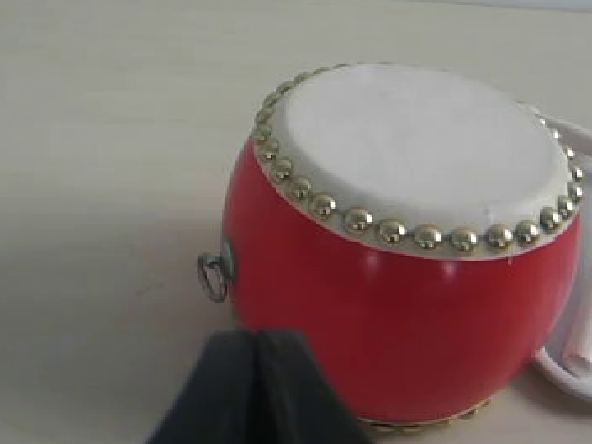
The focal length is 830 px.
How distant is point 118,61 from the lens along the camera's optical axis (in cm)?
54.5

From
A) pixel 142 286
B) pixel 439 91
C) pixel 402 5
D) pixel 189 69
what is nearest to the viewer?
pixel 439 91

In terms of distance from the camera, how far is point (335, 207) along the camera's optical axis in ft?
0.91

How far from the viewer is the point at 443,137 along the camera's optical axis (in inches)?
12.14

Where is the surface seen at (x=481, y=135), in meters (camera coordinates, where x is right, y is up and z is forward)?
(0.069, 0.033, 0.313)

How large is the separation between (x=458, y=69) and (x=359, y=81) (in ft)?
0.92

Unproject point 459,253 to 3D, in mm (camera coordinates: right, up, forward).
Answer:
(53, -10, 272)

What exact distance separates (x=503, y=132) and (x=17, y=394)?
214 mm

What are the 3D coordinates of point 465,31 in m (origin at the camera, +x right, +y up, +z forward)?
(0.132, 0.149, 0.650)

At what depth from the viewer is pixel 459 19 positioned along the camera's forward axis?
66.6 cm

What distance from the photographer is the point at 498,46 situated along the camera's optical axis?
634 mm

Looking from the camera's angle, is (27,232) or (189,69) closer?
(27,232)

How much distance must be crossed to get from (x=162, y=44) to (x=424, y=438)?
0.35m

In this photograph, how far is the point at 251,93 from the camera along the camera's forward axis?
20.97 inches

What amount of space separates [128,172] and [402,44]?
0.26 meters

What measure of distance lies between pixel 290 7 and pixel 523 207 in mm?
406

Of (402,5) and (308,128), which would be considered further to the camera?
(402,5)

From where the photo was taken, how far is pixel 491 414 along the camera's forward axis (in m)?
0.35

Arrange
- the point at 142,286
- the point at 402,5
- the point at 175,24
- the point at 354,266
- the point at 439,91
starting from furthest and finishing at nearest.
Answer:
the point at 402,5
the point at 175,24
the point at 142,286
the point at 439,91
the point at 354,266

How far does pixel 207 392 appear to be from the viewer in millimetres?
97

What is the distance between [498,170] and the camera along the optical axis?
0.30 m

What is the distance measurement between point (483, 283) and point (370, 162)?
55mm

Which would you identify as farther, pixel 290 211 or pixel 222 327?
pixel 222 327
